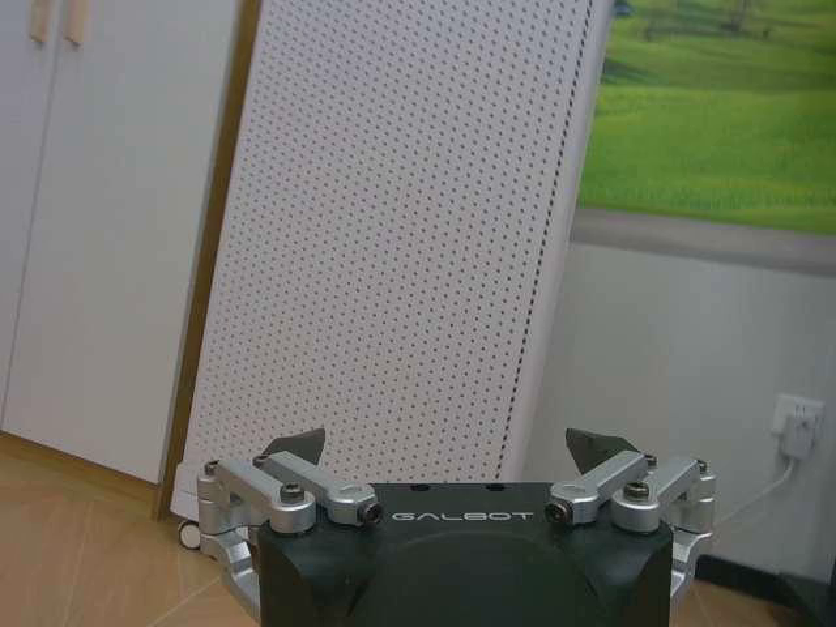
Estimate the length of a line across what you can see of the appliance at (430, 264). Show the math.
Physical size ≈ 54.1 cm
Edges: (224, 228), (555, 287)
Size in pixels = √((555 − 224)² + (287 − 228)²) = 336 px
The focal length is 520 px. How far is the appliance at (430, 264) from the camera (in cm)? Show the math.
Distance = focal length × physical size / size in pixels = 520 × 54.1 / 336 = 83.7 cm
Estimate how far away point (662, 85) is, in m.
1.143
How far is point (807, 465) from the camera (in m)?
1.053
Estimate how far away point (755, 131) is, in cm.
109.0
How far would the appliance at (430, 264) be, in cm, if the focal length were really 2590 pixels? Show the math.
Distance = focal length × physical size / size in pixels = 2590 × 54.1 / 336 = 417.0 cm
